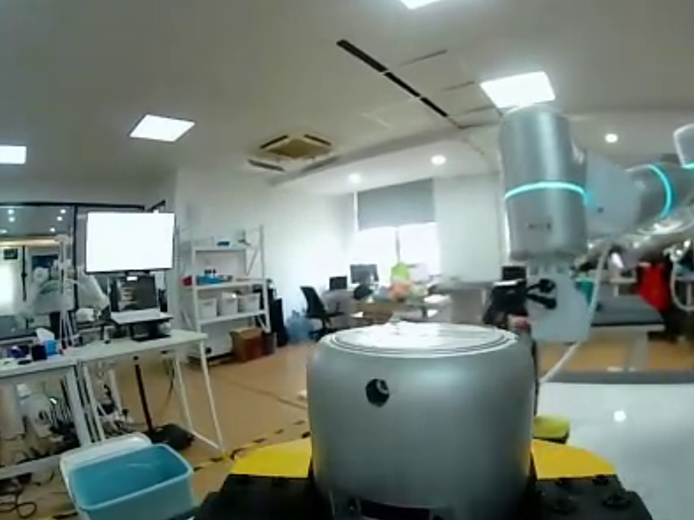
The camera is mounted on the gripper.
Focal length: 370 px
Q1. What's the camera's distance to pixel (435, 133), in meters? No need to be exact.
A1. 4.15

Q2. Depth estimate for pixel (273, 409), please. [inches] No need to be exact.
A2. 108

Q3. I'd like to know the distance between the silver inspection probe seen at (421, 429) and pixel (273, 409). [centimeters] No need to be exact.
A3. 298

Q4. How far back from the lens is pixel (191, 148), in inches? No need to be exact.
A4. 164

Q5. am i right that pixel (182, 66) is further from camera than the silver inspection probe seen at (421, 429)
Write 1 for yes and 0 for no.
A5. 1

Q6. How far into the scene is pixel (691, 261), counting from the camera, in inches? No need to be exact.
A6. 115

